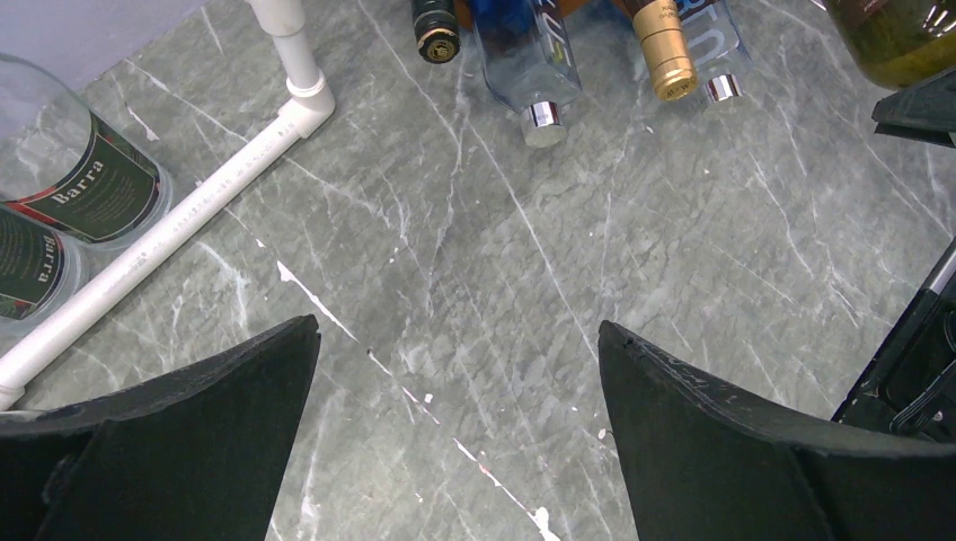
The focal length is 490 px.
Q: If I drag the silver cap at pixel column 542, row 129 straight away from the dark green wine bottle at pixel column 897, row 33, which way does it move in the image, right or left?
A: left
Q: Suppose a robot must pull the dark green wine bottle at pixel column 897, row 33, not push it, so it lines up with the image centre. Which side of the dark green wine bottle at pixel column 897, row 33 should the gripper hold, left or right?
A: left
